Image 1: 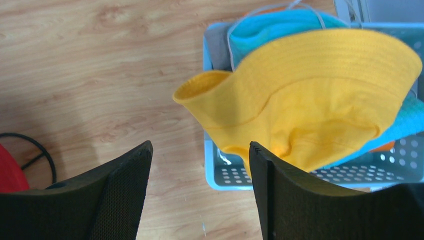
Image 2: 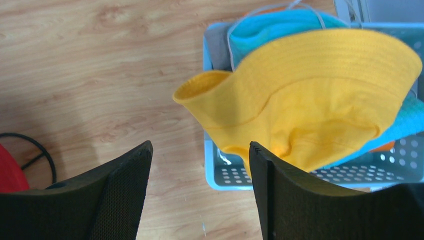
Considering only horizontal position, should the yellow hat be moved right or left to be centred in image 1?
left
